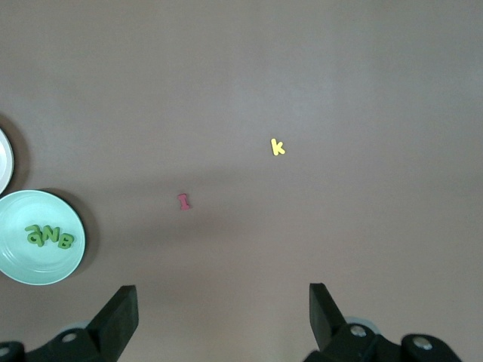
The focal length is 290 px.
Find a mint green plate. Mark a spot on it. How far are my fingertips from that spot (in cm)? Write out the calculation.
Where the fingertips would meet: at (223, 288), depth ≈ 16.4 cm
Mint green plate: at (31, 264), depth ≈ 60.7 cm
Forward = object depth - fingertip depth = 60.7 - 16.4 = 44.3 cm
Right of the fingertips ≈ -43.4 cm
Down from the fingertips ≈ 11.3 cm
Total distance = √(forward² + right² + down²) = √(44.3² + (-43.4)² + 11.3²) = 63.0 cm
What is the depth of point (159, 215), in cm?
60.3
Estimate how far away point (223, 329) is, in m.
0.648
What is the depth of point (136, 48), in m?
0.552
